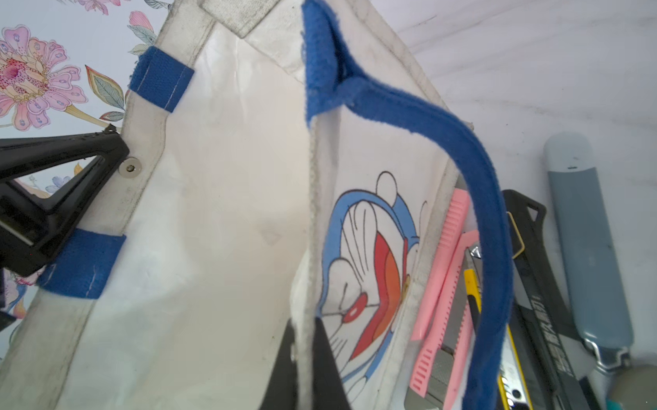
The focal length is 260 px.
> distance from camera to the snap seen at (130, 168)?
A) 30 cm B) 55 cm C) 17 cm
C)
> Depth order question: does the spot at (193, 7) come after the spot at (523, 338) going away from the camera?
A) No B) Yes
A)
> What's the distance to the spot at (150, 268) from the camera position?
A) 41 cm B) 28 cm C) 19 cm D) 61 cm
C)
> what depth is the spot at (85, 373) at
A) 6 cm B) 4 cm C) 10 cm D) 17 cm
D)
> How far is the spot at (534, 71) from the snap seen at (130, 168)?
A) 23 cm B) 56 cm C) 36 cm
C)
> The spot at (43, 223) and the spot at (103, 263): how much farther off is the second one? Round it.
3 cm
